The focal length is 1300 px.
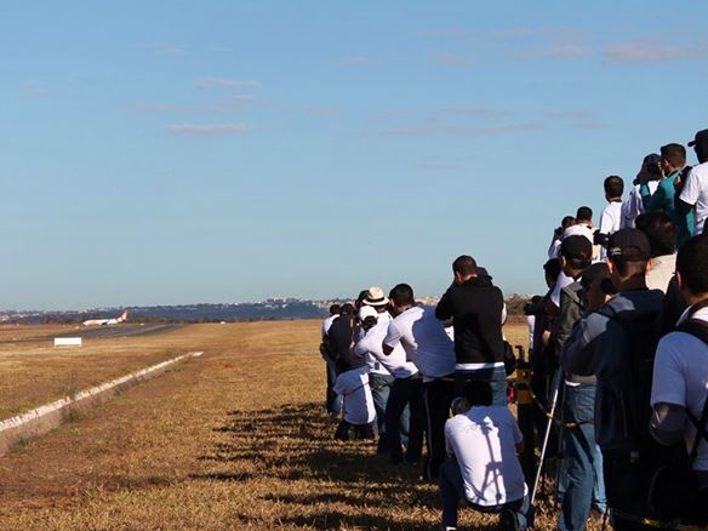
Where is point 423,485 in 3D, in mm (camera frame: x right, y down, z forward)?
(687, 2174, 12927)

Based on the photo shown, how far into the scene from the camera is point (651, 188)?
12.2 meters

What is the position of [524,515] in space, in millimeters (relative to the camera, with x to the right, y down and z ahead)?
(1263, 1857, 9737)

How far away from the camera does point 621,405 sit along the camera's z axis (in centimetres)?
631

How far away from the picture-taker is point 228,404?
26624mm

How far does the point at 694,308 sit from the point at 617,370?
1.03 meters

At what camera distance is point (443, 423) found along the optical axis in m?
12.8

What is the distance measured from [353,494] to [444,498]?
312 centimetres

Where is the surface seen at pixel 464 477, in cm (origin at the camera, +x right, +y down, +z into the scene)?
(80, 153, 949)

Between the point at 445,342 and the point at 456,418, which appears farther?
the point at 445,342

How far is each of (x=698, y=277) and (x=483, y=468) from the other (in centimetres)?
433

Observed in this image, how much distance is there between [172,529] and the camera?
1088 centimetres

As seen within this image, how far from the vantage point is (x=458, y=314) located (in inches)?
475

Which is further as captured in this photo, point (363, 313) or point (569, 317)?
point (363, 313)

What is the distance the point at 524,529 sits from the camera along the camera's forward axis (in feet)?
32.0

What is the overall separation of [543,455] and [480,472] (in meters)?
0.50

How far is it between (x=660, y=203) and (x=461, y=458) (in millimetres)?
3108

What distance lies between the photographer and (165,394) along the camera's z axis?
3139cm

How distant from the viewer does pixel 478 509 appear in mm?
9536

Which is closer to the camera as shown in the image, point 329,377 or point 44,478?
point 44,478

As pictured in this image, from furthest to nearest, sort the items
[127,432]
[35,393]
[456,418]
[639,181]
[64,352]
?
[64,352], [35,393], [127,432], [639,181], [456,418]

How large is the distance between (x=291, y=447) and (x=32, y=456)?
3954 millimetres

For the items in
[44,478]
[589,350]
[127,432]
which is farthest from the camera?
[127,432]
